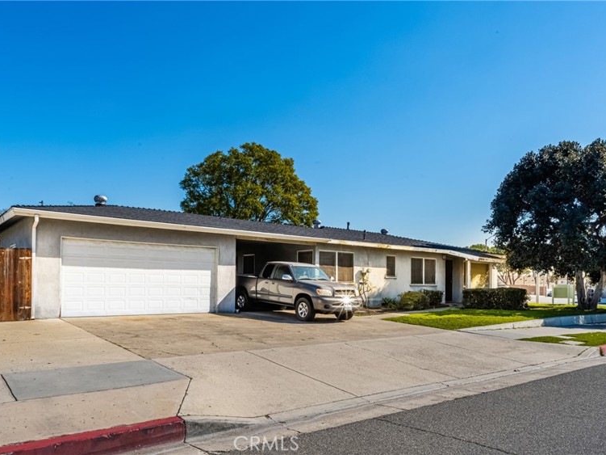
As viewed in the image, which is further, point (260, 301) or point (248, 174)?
point (248, 174)

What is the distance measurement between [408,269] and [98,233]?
1445 centimetres

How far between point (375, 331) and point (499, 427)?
7323mm

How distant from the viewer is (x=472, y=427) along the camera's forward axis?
549cm

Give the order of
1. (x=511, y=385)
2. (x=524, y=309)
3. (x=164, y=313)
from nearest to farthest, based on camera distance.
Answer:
1. (x=511, y=385)
2. (x=164, y=313)
3. (x=524, y=309)

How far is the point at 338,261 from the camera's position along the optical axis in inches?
781

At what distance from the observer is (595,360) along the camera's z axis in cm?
1070

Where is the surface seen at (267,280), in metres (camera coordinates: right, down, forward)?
(-1.21, 1.79, 15.84)

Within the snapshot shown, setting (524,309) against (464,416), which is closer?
(464,416)

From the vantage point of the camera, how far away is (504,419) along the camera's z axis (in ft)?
19.1

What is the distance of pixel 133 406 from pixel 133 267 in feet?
29.5

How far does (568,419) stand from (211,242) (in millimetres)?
11750

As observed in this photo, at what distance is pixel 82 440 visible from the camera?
4.37 m

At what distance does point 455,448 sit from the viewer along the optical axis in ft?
15.6

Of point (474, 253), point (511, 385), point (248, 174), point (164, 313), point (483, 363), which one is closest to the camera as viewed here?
point (511, 385)

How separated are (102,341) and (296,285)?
6676 mm

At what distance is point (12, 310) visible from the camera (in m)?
11.6

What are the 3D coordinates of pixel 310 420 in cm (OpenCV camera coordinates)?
(8, 230, 567)

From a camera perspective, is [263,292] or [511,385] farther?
[263,292]

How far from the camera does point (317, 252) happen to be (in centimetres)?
1889

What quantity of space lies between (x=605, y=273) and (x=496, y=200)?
5486mm

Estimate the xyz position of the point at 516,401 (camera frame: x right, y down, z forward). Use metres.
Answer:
(2.96, 2.42, 6.76)

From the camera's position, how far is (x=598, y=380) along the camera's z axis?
8234 mm
